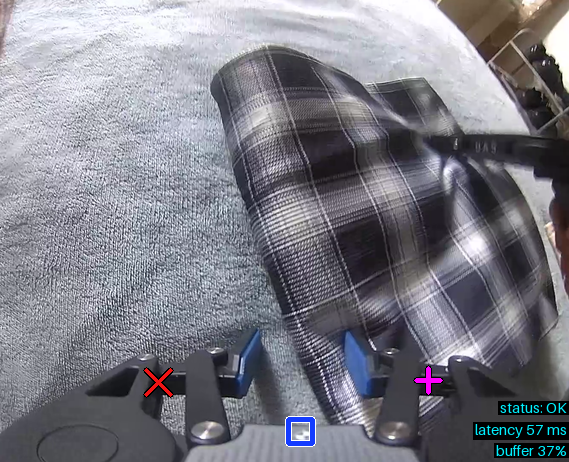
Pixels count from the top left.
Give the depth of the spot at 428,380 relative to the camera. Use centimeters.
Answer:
around 8.0 cm
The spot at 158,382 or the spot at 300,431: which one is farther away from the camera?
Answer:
the spot at 158,382
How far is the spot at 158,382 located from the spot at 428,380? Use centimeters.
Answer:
around 8.2 cm
